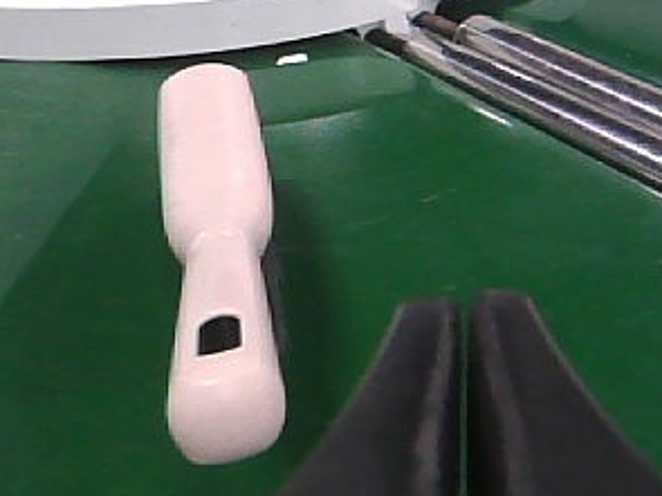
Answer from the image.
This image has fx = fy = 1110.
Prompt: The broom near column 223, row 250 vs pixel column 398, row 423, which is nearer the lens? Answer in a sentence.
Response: Weighing the broom near column 223, row 250 against pixel column 398, row 423 for camera distance, the nearer is pixel column 398, row 423.

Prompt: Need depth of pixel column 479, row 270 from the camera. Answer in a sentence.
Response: The camera is separated from pixel column 479, row 270 by 44.3 centimeters.

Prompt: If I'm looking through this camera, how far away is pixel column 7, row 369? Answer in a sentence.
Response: Measured from the camera, pixel column 7, row 369 is 41.2 centimeters away.

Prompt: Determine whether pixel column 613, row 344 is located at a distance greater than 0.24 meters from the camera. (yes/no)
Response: yes

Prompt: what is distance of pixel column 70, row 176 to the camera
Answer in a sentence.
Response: From where the picture was taken, pixel column 70, row 176 is about 53.0 centimeters away.

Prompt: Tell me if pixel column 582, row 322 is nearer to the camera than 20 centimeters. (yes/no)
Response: no

